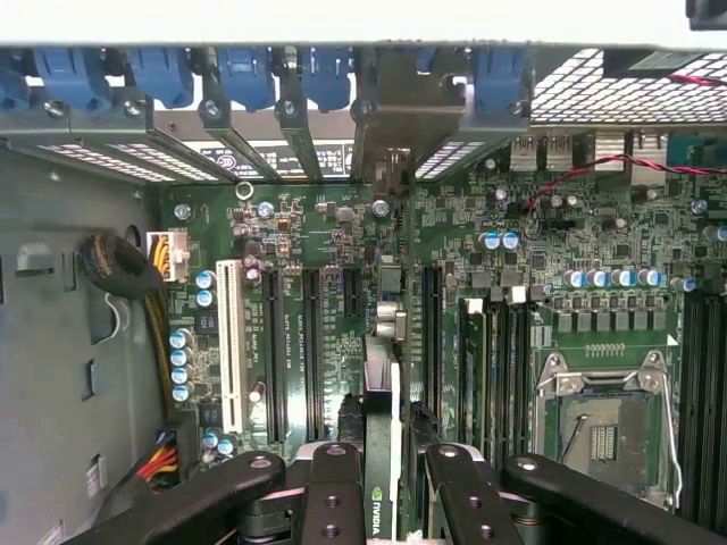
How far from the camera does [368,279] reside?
0.23 metres

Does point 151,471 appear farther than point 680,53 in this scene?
Yes

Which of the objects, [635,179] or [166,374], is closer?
[635,179]

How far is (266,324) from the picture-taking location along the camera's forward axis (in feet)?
0.75

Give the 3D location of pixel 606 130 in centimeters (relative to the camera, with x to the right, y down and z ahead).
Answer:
(10.9, -6.6, 19.8)

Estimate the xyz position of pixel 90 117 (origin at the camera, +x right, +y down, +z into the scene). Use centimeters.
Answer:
(-7.1, -4.2, 11.5)

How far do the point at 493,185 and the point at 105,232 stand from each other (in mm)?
183

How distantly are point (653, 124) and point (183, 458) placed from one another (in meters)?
0.27

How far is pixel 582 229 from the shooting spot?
235 millimetres

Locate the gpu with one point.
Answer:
(381, 387)

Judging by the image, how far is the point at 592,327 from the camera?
0.774 ft

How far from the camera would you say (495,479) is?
10.1 cm

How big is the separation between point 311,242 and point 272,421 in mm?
96

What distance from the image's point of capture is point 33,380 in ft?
0.46

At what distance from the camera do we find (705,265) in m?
0.24

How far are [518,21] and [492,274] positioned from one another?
166 mm

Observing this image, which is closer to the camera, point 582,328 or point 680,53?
point 680,53

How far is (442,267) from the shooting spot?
230 millimetres
